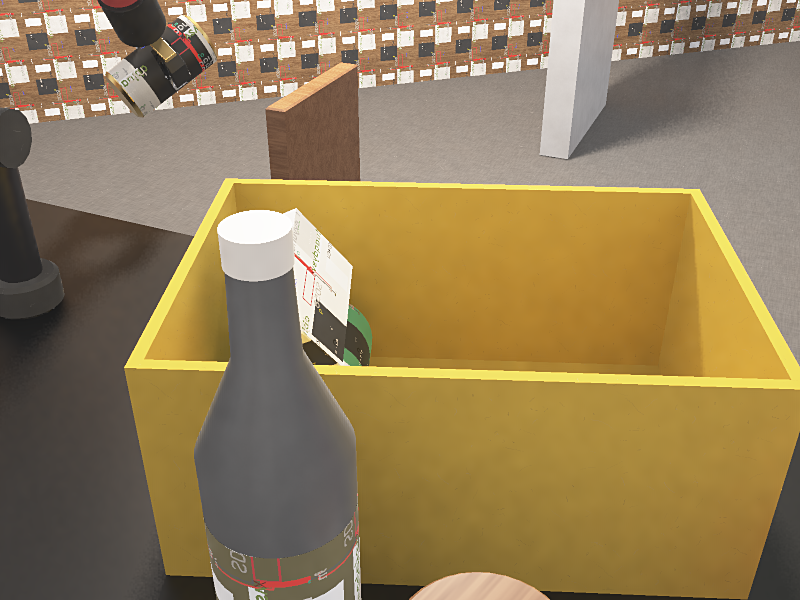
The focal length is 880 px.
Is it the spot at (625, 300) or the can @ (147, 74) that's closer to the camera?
The spot at (625, 300).
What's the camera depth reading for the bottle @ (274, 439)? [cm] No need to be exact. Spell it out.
Thirty-eight centimetres.
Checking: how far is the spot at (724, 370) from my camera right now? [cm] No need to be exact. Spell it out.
Sixty centimetres.
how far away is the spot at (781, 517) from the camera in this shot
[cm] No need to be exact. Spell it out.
Sixty-three centimetres.
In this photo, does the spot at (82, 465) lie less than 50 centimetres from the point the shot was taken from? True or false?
False.
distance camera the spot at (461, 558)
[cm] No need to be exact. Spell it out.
Fifty-six centimetres.
